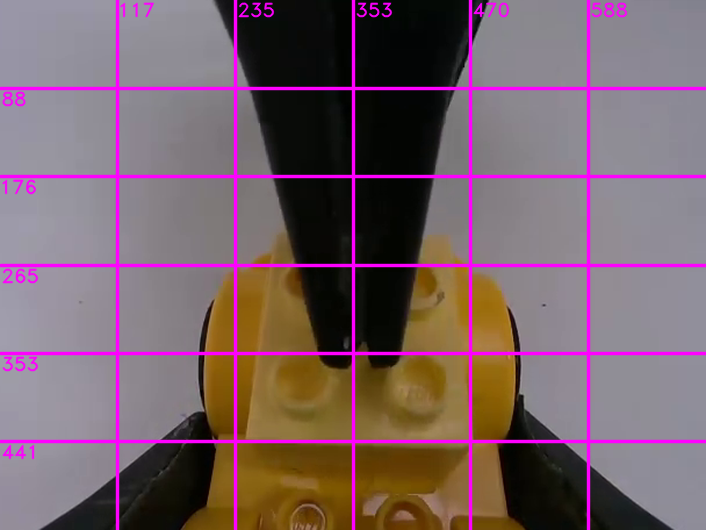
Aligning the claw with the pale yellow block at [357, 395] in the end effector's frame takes 0.2 centimetres right and 2.6 centimetres up.
